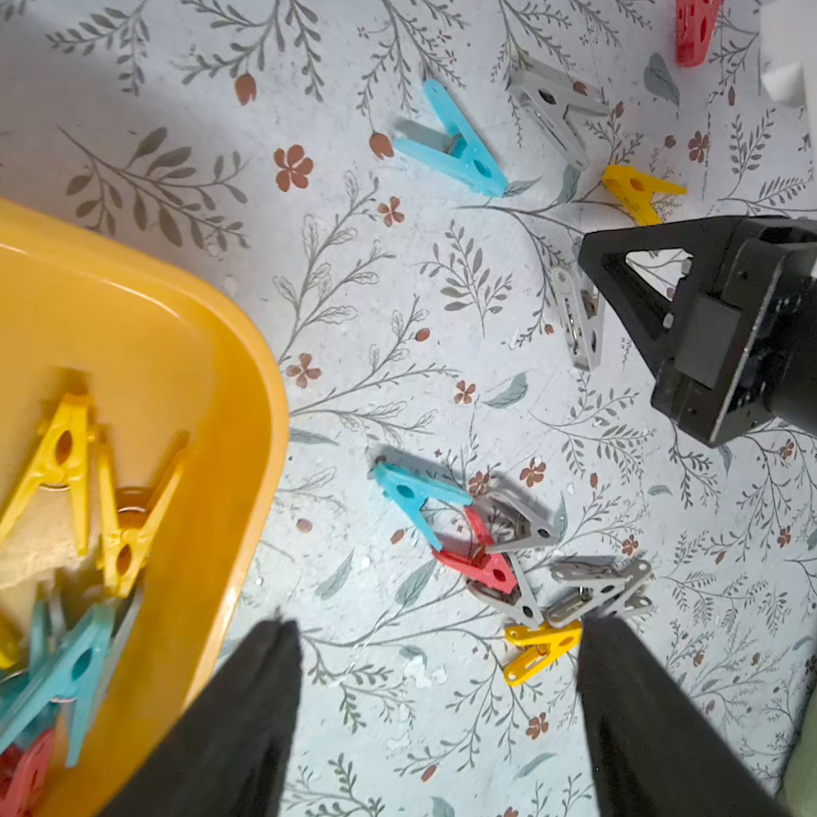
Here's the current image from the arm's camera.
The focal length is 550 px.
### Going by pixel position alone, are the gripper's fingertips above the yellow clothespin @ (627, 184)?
No

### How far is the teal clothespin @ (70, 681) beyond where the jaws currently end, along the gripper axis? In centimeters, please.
6.1 cm

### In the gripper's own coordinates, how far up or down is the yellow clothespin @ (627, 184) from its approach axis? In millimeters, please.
21 mm up

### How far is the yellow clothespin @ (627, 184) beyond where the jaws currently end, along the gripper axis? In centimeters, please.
23.6 cm

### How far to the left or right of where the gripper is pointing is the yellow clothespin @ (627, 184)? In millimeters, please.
94 mm to the right

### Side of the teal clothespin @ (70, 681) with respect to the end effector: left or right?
Left

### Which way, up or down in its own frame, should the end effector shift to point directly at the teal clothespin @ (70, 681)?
Down

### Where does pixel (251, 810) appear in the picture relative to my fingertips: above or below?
Below

